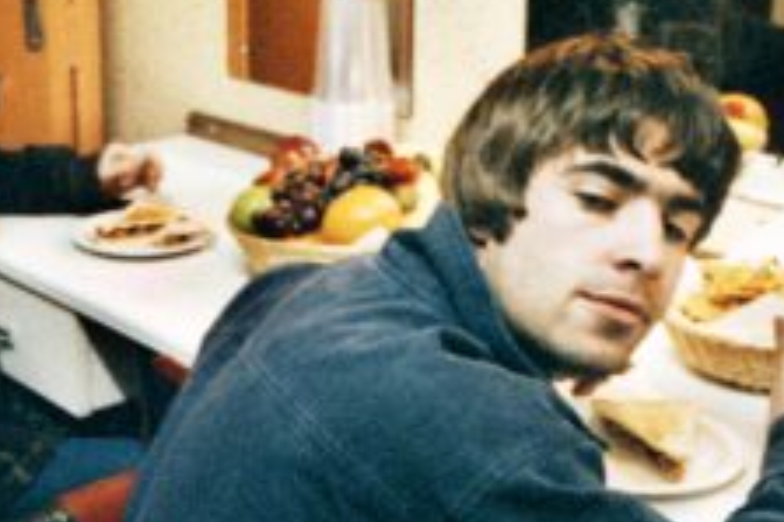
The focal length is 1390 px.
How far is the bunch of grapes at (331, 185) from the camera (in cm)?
214.1
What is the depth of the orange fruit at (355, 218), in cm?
203.7
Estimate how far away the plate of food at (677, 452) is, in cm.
149.3
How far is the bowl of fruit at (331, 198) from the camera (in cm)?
208.8
